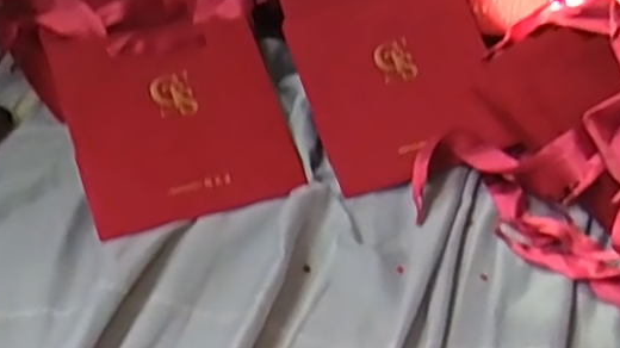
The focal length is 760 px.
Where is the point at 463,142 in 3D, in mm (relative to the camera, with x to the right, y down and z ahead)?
(107, -22, 526)

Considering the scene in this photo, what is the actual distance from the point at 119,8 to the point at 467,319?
0.315 m

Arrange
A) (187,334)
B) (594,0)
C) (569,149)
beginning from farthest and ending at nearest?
(594,0) → (569,149) → (187,334)

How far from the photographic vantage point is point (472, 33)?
0.557 m

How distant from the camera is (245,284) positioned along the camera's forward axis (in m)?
0.440

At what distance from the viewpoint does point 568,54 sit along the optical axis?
514mm

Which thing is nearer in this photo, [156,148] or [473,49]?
[156,148]

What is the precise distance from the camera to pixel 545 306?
44.3cm

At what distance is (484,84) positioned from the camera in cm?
52.7

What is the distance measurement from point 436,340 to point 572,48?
0.232 metres

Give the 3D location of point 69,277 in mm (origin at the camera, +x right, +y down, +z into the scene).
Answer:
(-137, 59, 445)

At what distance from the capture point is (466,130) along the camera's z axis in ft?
1.720

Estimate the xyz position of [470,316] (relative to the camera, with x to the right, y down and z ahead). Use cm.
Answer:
(9.4, 8.3, 44.3)

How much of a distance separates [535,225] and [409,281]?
102 millimetres

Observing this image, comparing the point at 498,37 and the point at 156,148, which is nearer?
the point at 156,148

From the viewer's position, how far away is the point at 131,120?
1.633 feet

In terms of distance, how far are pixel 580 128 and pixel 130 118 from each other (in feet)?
0.947

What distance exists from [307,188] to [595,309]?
19.1 cm

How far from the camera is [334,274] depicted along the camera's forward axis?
17.98 inches

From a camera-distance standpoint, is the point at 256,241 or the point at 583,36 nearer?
the point at 256,241

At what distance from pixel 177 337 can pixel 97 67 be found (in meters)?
0.191

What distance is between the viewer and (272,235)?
45.9 centimetres

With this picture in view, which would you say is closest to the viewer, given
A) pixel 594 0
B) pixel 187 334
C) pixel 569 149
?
pixel 187 334
